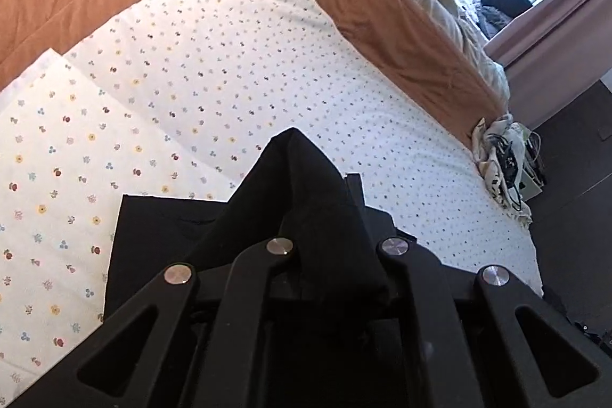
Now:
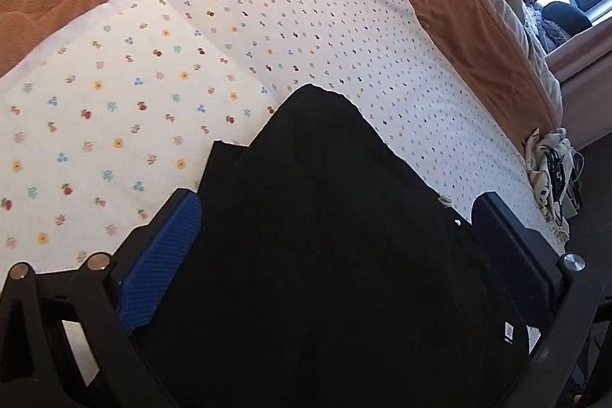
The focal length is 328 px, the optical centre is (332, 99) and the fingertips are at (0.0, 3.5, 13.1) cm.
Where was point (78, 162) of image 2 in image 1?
[13, 230]
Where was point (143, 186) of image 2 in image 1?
[67, 244]
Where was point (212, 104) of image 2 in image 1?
[118, 160]
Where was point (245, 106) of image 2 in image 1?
[150, 157]
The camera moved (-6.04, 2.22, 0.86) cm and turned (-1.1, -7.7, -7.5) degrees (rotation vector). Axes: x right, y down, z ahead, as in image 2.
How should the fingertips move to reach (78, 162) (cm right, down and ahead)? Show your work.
Same point in image 1: (13, 230)
Lens distortion: too large to triangulate
Depth by eye ≈ 15.8 cm
Right of the camera ≈ -16.0 cm
Down from the camera ≈ 4.0 cm
Offset = (right, down, depth) - fingertips = (-16.0, 4.0, 15.8) - (0.0, 3.5, 13.1) = (-16.0, 0.5, 2.7) cm
Between the fingers? no
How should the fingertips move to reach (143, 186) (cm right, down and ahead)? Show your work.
Same point in image 1: (67, 244)
Lens distortion: too large to triangulate
Depth by eye ≈ 18.4 cm
Right of the camera ≈ -12.4 cm
Down from the camera ≈ 5.7 cm
Offset = (right, down, depth) - fingertips = (-12.4, 5.7, 18.4) - (0.0, 3.5, 13.1) = (-12.4, 2.2, 5.3) cm
Between the fingers? no
